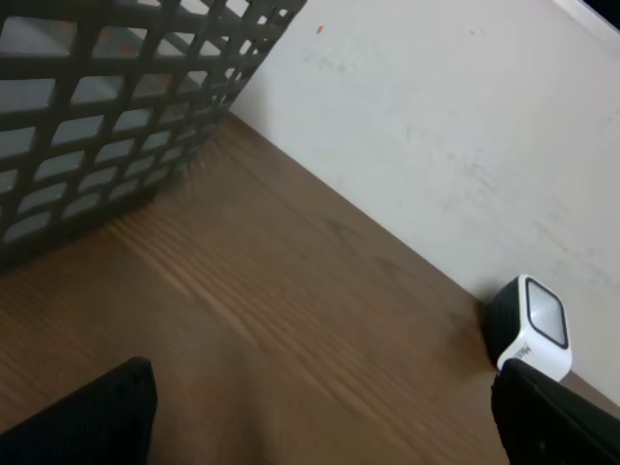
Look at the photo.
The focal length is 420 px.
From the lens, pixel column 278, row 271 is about 403 mm away.
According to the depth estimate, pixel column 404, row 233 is 633 mm from the camera.
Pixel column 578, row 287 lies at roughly 598 mm from the camera.
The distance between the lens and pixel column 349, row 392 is 337 mm.
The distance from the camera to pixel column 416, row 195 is 606 mm.
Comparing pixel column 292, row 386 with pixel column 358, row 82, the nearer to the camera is pixel column 292, row 386.
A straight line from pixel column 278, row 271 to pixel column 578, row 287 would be 466 mm long.
